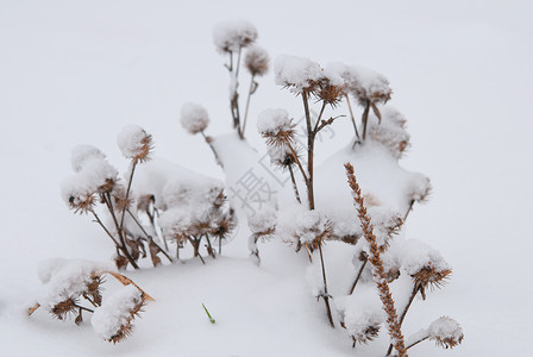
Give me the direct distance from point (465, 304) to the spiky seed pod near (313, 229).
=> approximately 20.4 centimetres
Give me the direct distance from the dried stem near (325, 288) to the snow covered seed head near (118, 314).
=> approximately 15.3 centimetres
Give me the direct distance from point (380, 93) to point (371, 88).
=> approximately 0.8 centimetres
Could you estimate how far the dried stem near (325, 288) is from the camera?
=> approximately 60.4 centimetres
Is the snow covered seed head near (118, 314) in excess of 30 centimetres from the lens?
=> yes
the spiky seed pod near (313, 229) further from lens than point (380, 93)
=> no
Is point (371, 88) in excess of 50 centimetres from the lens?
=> yes
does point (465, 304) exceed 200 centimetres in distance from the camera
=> no
